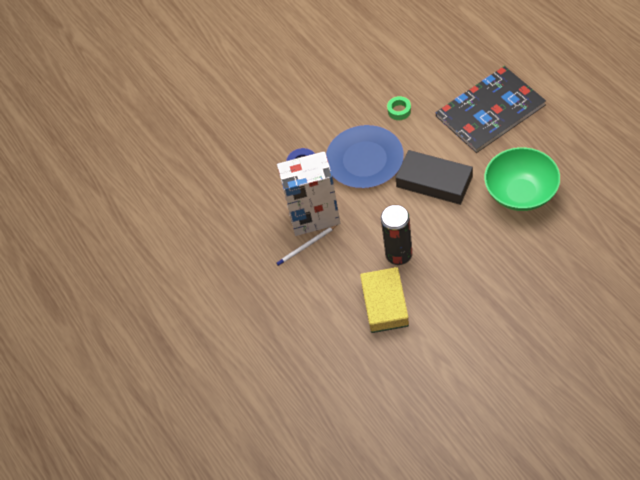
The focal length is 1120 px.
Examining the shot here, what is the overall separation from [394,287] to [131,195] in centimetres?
60.5

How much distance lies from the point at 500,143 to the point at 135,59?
0.847m

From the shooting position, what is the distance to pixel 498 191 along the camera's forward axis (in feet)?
7.243

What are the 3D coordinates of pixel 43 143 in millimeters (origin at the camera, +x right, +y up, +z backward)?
(-598, 209, -2423)

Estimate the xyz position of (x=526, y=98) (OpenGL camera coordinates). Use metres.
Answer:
(0.427, 0.293, -2.320)

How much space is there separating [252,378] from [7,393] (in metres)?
0.464

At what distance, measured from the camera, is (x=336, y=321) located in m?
2.102

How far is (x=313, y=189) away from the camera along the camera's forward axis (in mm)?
2105

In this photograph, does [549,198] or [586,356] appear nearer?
[586,356]

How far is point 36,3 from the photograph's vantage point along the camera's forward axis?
2663mm

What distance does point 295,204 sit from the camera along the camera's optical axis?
2.131 m

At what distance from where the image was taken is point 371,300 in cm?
207.7

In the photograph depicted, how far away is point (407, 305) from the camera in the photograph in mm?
2103

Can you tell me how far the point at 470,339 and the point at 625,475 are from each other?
1.185 ft

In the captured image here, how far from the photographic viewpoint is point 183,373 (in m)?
2.079

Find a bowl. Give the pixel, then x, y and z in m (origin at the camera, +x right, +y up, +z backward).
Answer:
(522, 179), at (0.402, 0.120, -2.223)

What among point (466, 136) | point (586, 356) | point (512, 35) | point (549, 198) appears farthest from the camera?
point (512, 35)
